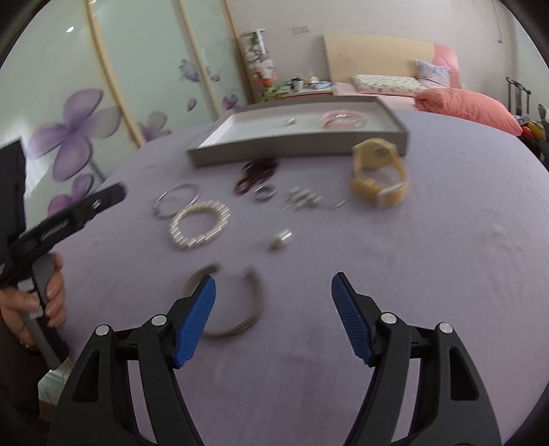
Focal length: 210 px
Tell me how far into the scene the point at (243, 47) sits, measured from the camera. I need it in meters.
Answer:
1.575 m.
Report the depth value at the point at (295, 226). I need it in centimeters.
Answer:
19.2 cm.
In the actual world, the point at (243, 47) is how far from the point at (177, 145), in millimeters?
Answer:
1947 mm.
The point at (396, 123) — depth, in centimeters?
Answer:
26.3 cm.
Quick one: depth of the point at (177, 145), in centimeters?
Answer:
44.8 cm.
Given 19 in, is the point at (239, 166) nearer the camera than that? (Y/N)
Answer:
Y.
